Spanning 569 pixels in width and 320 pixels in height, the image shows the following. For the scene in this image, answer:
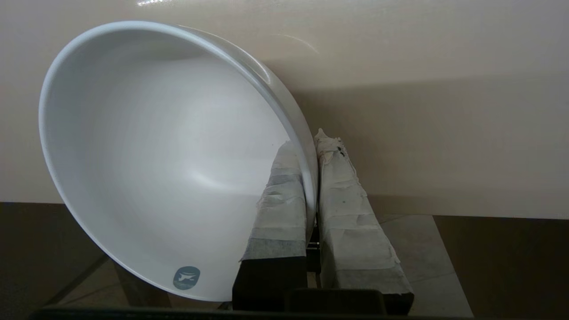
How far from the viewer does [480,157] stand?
0.17 metres

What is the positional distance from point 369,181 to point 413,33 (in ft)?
0.29

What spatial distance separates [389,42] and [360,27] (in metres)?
0.02

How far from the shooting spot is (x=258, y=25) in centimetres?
16.2

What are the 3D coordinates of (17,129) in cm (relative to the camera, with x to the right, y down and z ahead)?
(-21.6, -2.6, 22.9)

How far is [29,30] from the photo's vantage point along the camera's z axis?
193 mm

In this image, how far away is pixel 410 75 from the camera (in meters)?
0.16

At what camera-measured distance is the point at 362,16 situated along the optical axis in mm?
150

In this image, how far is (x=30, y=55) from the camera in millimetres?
200

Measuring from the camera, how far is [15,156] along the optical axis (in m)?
0.24

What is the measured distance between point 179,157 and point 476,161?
6.58 inches

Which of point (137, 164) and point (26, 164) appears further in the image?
point (26, 164)

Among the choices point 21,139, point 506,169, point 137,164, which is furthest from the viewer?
point 21,139

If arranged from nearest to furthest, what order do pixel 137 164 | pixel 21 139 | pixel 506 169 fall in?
1. pixel 137 164
2. pixel 506 169
3. pixel 21 139

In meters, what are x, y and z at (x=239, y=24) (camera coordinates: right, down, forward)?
(-0.027, -0.079, 0.164)

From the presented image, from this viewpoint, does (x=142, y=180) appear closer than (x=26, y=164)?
Yes

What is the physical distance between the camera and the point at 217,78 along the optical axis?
0.12 metres

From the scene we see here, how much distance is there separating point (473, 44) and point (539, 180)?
0.296 ft

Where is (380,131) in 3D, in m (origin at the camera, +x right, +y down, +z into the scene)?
(0.057, -0.018, 0.174)

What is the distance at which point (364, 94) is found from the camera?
0.17 meters

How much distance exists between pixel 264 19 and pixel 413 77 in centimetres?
8.9
